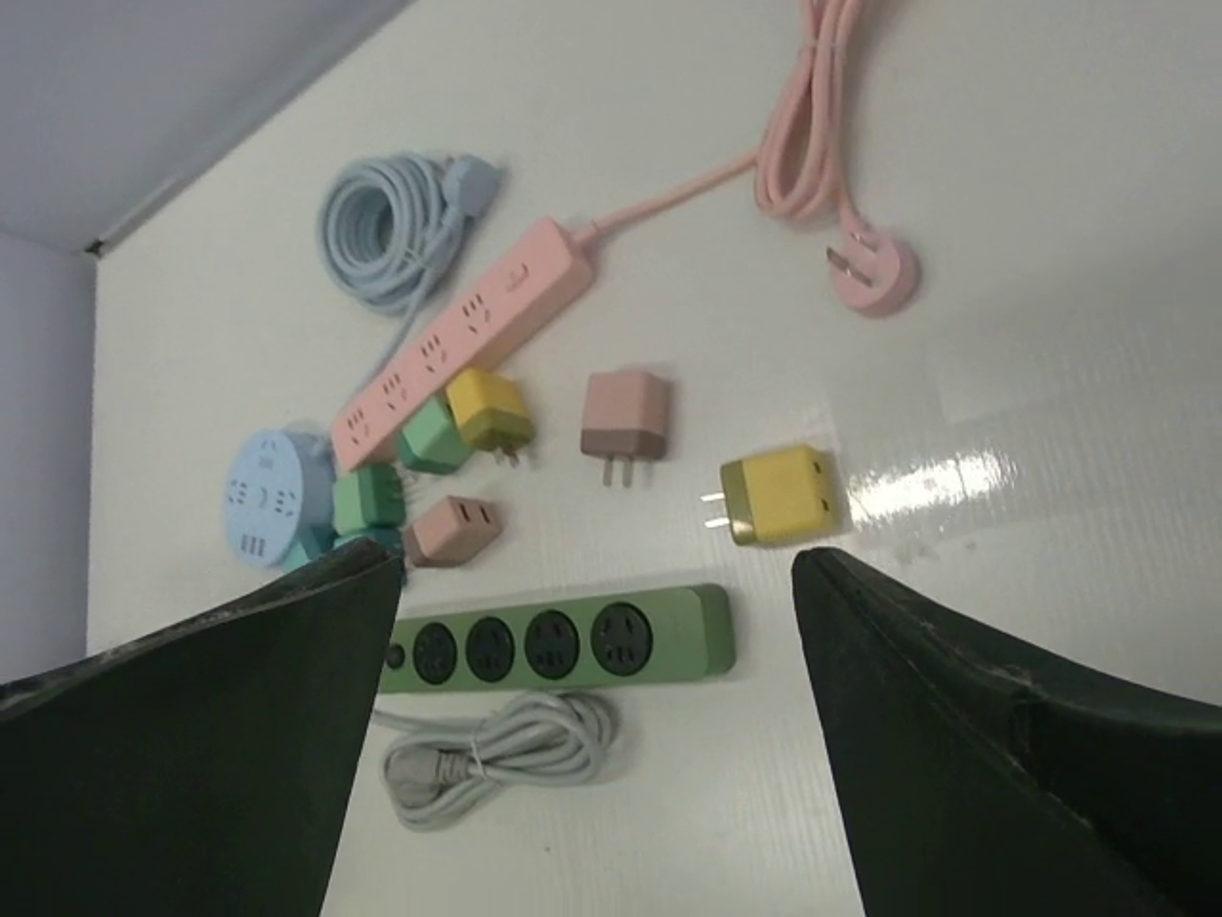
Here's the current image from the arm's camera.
Q: Does the width of the plug located at (875, 272) exceed 0.05 m?
A: no
Q: Depth to the round blue socket, please. Give it in metres. Round it. Just the number.
A: 0.56
